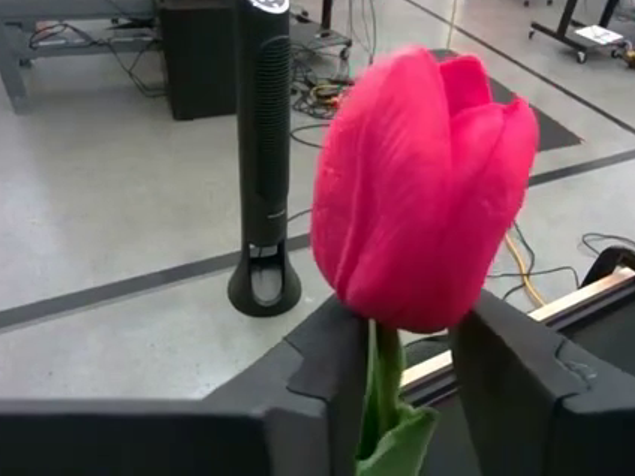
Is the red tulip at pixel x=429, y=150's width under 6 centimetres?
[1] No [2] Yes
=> 2
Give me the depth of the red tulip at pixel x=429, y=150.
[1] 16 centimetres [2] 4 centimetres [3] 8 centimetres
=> 3
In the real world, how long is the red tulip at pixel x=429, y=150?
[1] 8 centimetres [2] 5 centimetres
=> 2
